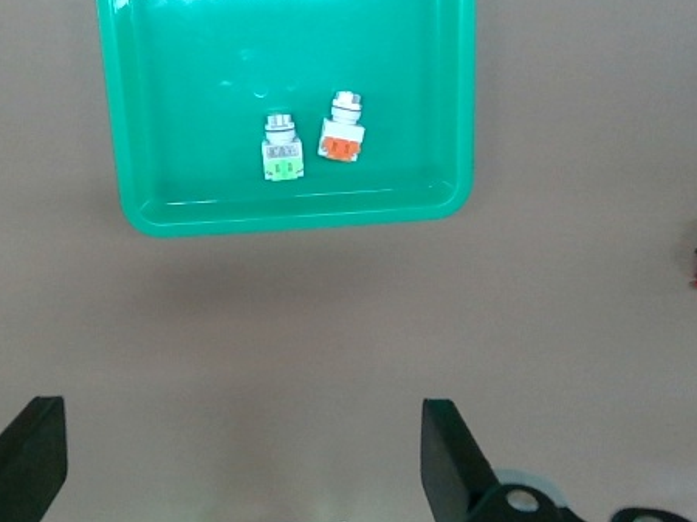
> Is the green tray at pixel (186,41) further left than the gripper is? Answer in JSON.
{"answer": true}
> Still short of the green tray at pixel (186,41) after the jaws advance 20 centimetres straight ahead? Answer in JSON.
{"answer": true}
